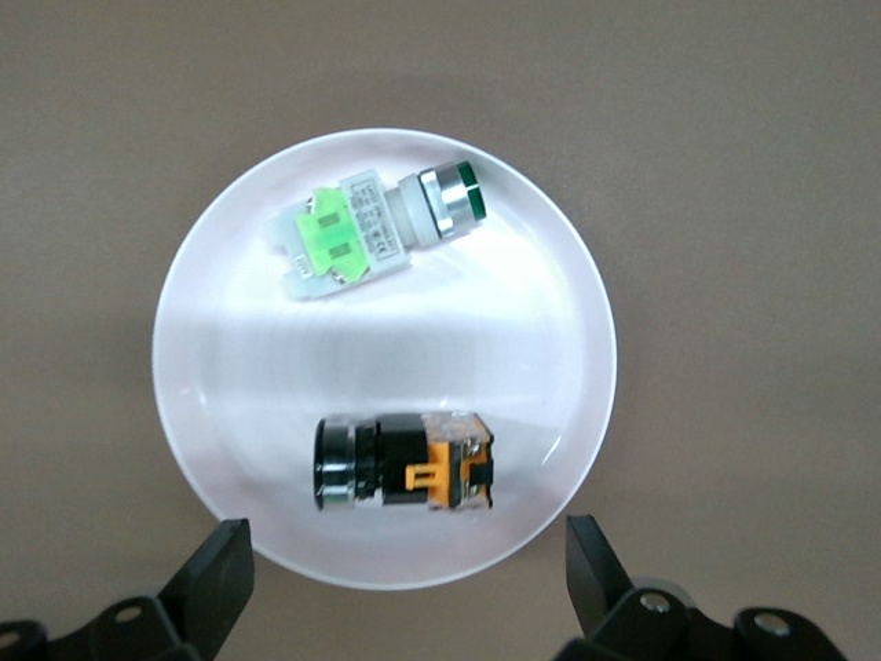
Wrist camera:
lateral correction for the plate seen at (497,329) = right
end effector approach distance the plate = 6.7 centimetres
